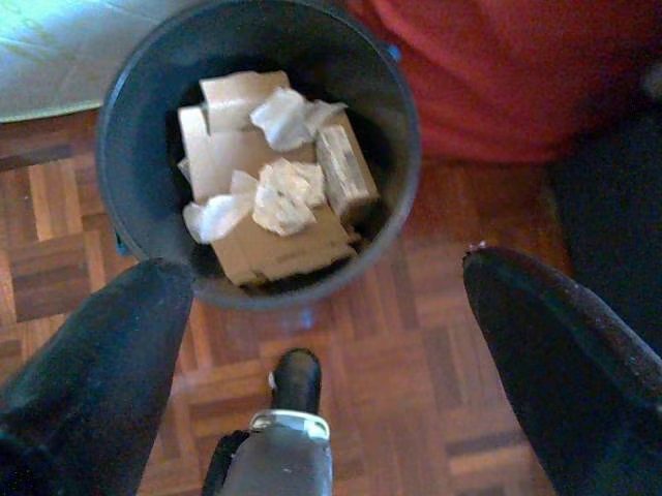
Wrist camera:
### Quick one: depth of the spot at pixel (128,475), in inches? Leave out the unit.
2.9

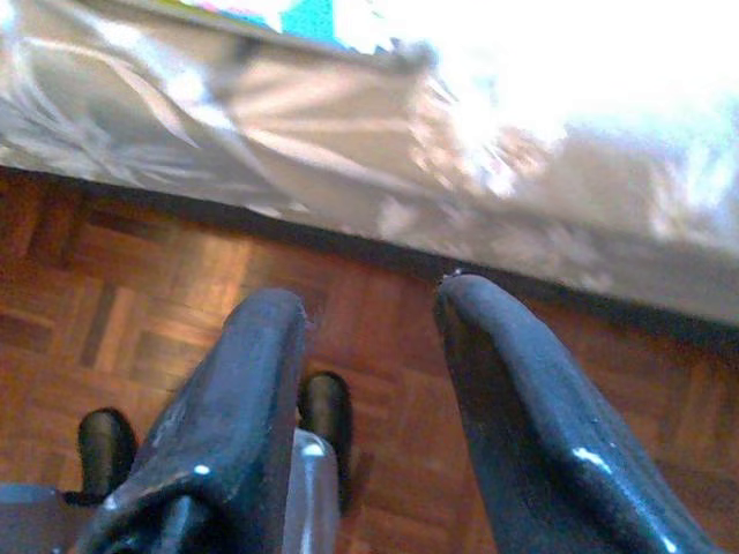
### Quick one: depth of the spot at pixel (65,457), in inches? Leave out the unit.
26.3

